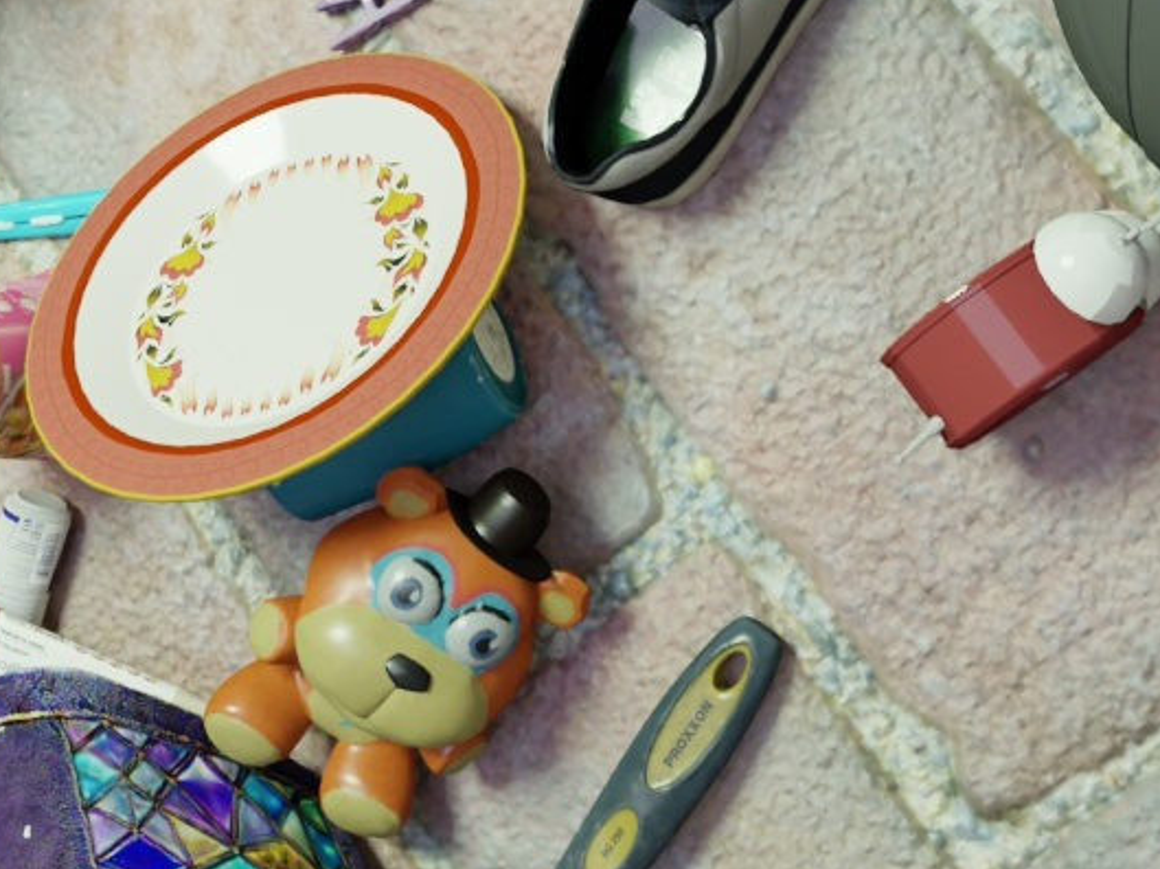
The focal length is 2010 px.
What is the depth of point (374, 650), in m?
0.78
